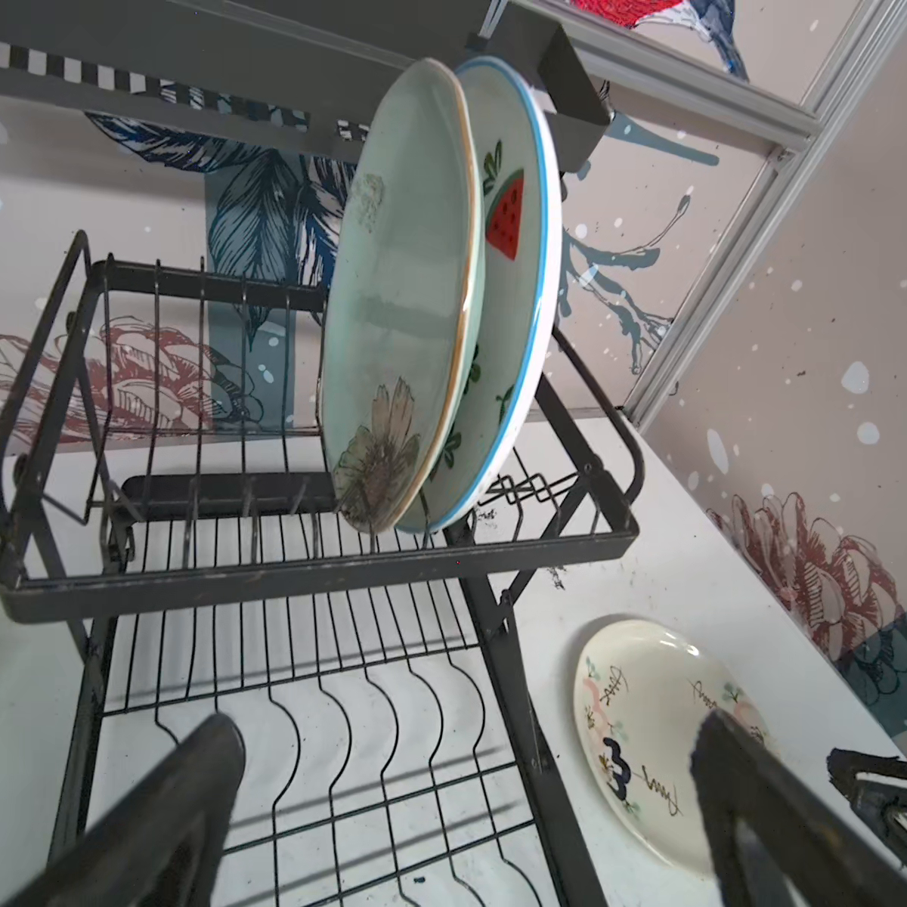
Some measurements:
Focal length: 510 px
If you cut the photo in half but wanted to keep the part of the dish rack @ x=227, y=602, which half would you keep, left or right?
A) right
B) left
B)
If the camera had to dodge the dish rack @ x=227, y=602, which way should it dodge, left or right?
A) right
B) left
A)
